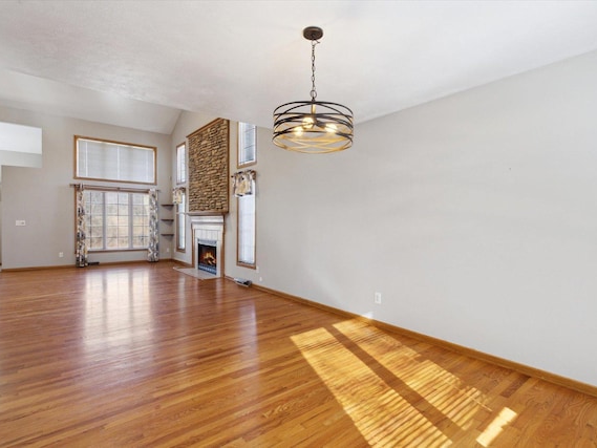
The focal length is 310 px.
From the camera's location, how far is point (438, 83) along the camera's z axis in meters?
3.00

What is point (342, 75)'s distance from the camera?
9.43 feet

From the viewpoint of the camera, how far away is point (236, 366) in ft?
9.14

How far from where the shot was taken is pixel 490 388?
96.7 inches

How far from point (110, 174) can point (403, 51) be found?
29.7ft

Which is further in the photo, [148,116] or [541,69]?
[148,116]

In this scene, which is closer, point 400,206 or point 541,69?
point 541,69

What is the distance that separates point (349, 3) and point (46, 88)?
8639mm

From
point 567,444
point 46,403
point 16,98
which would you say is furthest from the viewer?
point 16,98

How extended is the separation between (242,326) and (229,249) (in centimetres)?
322

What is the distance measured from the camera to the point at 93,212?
8.88 meters

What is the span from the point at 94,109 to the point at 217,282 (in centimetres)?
592

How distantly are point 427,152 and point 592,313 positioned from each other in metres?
1.98

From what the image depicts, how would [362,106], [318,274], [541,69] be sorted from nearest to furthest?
[541,69] < [362,106] < [318,274]

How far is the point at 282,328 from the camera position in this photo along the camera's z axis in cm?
380

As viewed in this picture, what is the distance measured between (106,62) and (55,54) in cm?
37

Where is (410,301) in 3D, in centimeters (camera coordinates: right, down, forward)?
(129, 89, 360)

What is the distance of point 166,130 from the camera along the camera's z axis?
9.83 meters

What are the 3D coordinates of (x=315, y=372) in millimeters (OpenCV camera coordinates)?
(145, 1276, 2688)

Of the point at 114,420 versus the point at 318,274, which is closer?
the point at 114,420

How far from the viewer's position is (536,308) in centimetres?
267

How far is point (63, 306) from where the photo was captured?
4691 millimetres

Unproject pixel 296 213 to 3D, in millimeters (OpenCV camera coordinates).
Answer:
(-32, -172, 5172)
